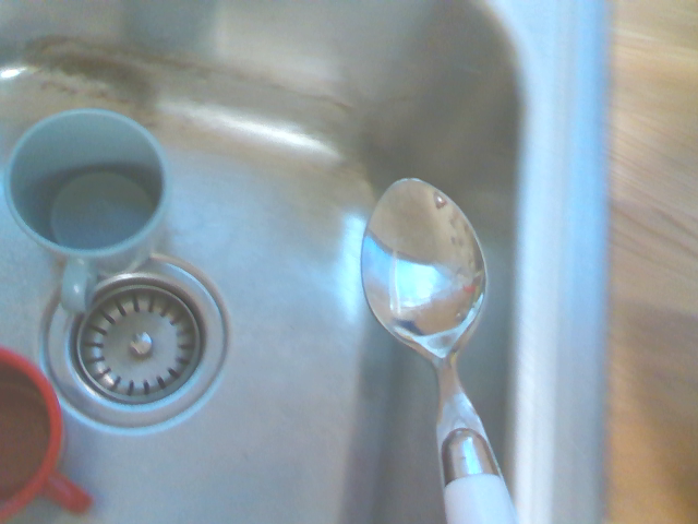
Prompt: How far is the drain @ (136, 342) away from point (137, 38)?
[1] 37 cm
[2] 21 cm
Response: [2] 21 cm

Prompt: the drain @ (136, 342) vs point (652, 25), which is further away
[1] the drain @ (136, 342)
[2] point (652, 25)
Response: [1] the drain @ (136, 342)

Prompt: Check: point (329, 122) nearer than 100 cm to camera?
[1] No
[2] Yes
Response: [2] Yes

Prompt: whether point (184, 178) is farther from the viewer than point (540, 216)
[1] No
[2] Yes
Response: [2] Yes

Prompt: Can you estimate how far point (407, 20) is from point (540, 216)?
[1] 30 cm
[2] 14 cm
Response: [2] 14 cm

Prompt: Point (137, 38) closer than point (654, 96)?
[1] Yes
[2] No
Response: [2] No

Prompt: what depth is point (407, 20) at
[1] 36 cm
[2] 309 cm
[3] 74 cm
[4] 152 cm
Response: [1] 36 cm

